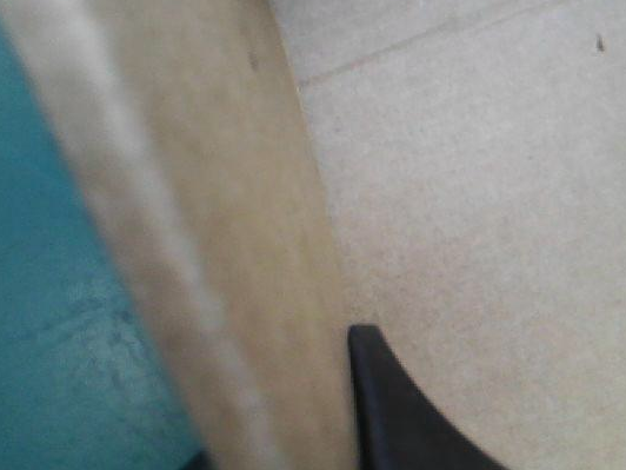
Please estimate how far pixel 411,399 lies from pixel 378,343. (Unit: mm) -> 21
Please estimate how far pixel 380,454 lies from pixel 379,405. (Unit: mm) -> 13
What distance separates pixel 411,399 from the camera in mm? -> 87
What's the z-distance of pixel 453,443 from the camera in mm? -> 75
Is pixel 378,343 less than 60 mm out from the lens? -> No
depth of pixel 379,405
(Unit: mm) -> 86
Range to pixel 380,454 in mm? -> 74
